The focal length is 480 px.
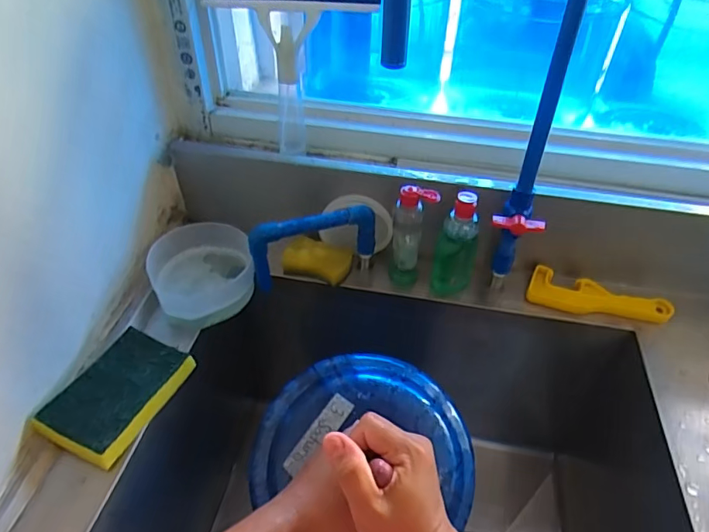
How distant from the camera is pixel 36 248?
1.674ft

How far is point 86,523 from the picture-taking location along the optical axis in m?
0.485

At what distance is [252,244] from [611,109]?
0.681m

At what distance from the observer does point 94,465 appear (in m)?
0.521

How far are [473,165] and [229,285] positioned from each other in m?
0.420

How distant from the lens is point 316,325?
1129 mm

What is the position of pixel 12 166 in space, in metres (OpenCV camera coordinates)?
(-0.323, -0.094, 0.466)

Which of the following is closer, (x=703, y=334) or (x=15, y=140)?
(x=15, y=140)

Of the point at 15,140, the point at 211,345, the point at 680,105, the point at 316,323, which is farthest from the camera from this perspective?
the point at 316,323

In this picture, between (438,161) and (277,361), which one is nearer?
(438,161)

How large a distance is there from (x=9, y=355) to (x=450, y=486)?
0.476 meters

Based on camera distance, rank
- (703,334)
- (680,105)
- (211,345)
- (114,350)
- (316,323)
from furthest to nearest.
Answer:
(316,323)
(211,345)
(680,105)
(703,334)
(114,350)

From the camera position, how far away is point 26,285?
505 mm

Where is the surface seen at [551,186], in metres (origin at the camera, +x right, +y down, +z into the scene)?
(0.287, -0.116, 0.698)

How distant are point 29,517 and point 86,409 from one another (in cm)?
10.9

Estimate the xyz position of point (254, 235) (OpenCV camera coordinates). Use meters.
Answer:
(-0.132, -0.041, 0.645)

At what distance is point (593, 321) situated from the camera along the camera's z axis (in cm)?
70.1

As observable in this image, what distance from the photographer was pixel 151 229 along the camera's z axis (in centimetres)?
75.0

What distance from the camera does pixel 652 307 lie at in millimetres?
695

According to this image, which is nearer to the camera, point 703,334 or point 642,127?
point 703,334

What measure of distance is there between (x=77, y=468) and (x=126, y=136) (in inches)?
16.06

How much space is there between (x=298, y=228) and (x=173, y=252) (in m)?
0.201

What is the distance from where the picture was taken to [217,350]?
3.357ft
